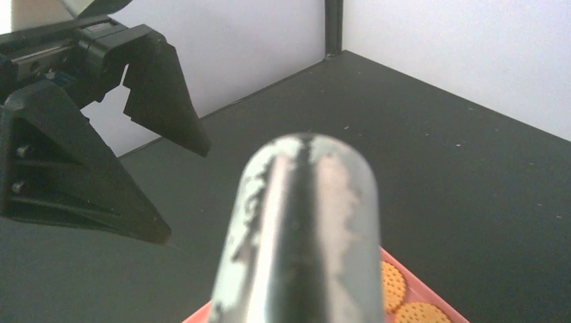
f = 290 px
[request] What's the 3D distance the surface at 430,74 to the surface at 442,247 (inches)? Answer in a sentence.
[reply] As the crow flies, the surface at 430,74 to the surface at 442,247 is 13.8in.
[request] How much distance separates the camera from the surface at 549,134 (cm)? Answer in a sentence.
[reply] In this image, the depth of the surface at 549,134 is roughly 39.6cm.
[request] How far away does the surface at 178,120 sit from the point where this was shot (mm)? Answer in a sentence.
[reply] The surface at 178,120 is at a depth of 218mm.
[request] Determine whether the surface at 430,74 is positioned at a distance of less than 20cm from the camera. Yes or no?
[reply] no
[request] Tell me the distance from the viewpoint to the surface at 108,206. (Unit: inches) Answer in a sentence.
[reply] The surface at 108,206 has a depth from the camera of 5.5in.
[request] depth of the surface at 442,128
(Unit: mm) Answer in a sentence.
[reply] The estimated depth of the surface at 442,128 from the camera is 431mm.
